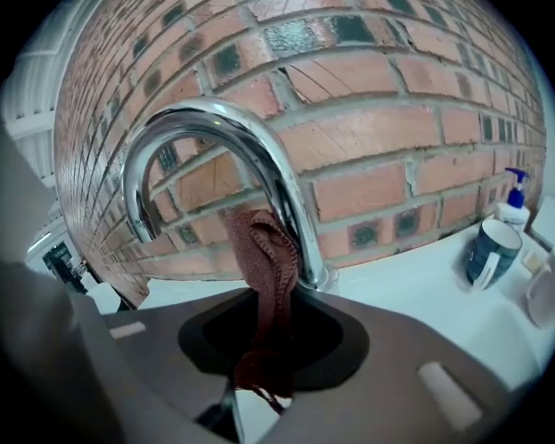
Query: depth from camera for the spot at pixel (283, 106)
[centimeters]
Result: 11 cm.
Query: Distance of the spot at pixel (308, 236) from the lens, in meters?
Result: 0.10 m.
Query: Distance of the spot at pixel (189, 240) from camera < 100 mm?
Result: No.
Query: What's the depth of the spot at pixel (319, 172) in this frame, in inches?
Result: 5 in.
